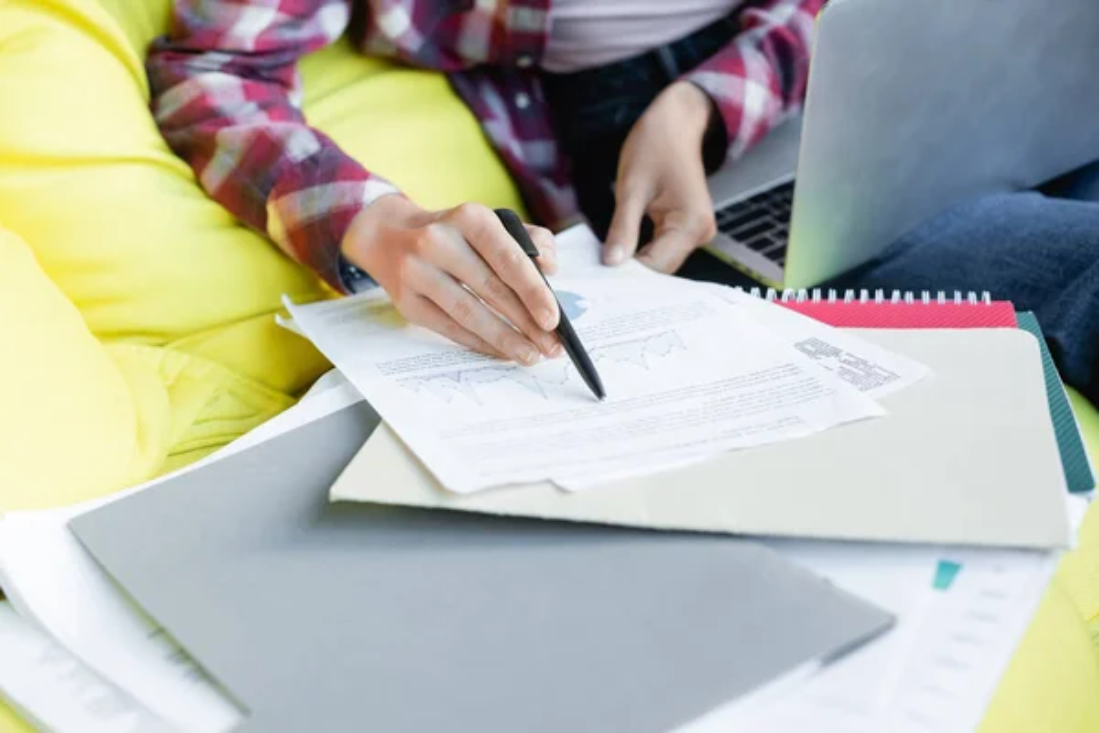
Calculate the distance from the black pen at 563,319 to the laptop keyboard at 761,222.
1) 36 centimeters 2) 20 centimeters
1)

